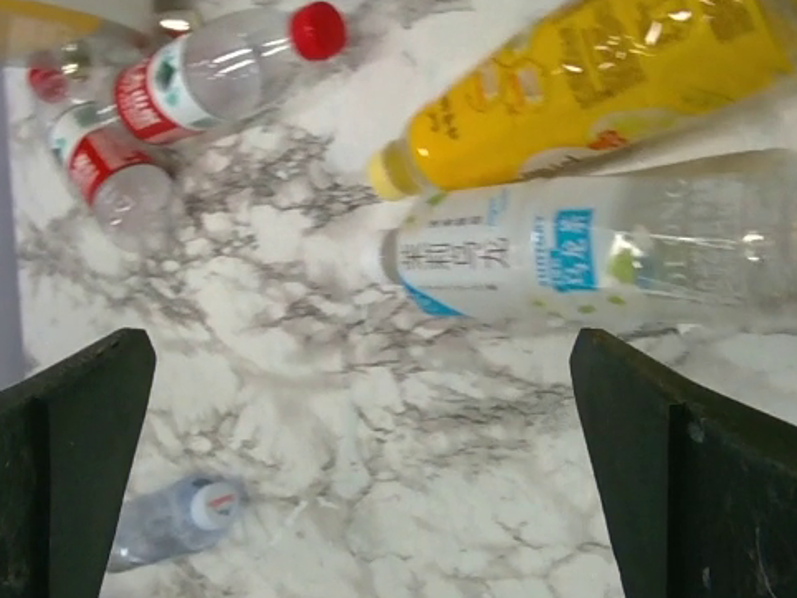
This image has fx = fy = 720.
1. If the photo were rotated 180 degrees, would the yellow bottle at (685, 33) be to the right or left of the white-labelled bottle at (172, 521)?
left
2. If the image is given a quarter turn clockwise, would the yellow bottle at (685, 33) end up above or below the white-labelled bottle at (172, 521)?
below
3. Would the yellow bottle at (685, 33) need a longer hook than the white-labelled bottle at (172, 521) to pull it in to the camera?
no
4. If paint floods the photo upward from the bottom, does the yellow bottle at (685, 33) stay clear of it longer than the white-labelled bottle at (172, 521)?
yes
